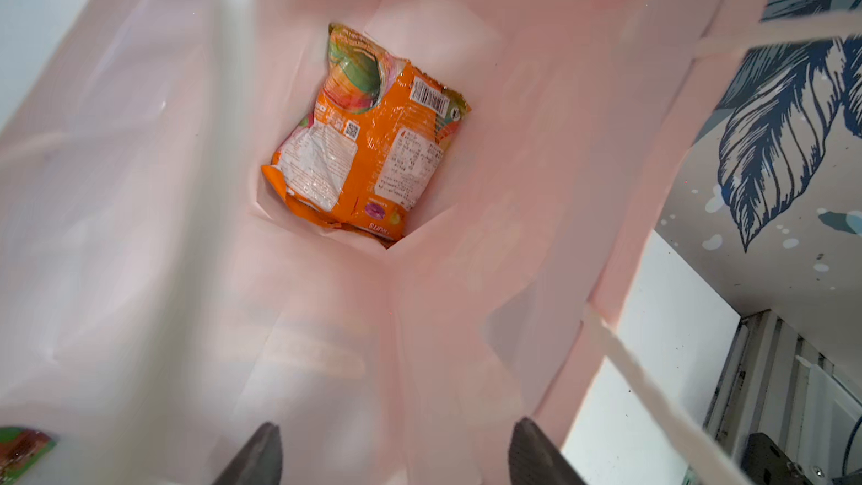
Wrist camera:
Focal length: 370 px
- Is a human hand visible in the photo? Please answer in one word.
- No
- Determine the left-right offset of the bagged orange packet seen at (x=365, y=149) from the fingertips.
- left 19 mm
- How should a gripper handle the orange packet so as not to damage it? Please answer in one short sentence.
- It should be grasped gently, with light pressure, to avoid crushing or tearing it.
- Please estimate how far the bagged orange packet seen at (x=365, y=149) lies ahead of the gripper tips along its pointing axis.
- 226 mm
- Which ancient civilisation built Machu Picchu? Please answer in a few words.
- The Inca civilisation
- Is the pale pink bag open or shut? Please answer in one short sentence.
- The pale pink bag is open.
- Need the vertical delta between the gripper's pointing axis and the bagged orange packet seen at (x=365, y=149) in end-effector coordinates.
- up 6 mm
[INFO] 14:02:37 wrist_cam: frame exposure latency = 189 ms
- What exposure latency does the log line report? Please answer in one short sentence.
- The reported exposure latency is 189 ms.
